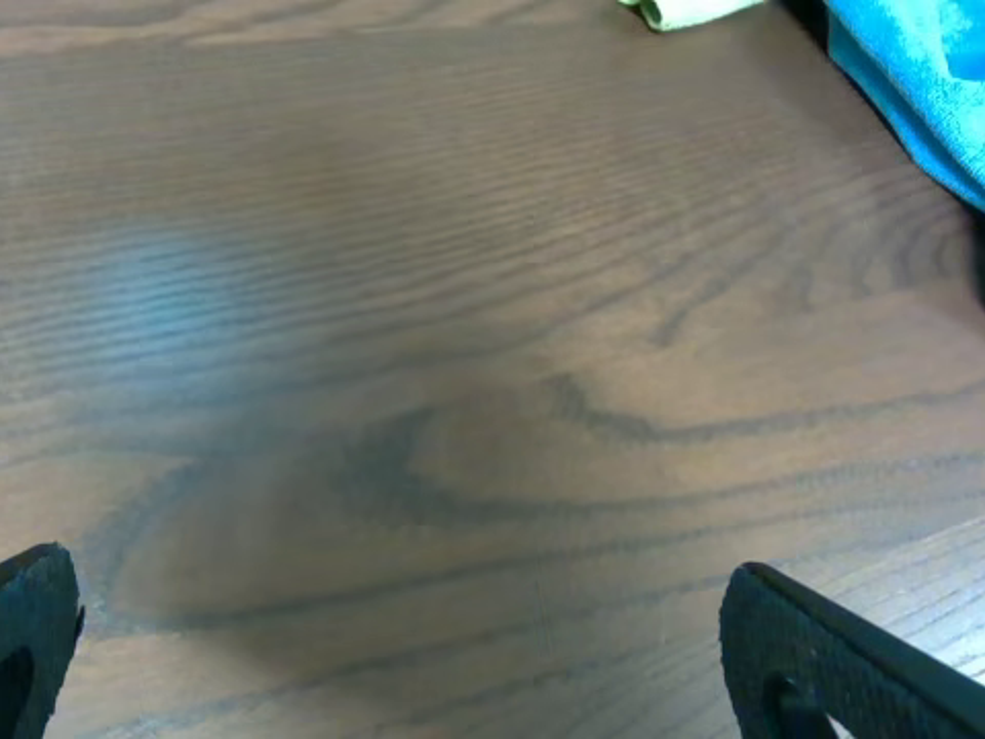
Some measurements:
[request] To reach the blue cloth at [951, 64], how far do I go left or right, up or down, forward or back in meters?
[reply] 0.273 to the right; 0.072 up; 0.290 forward
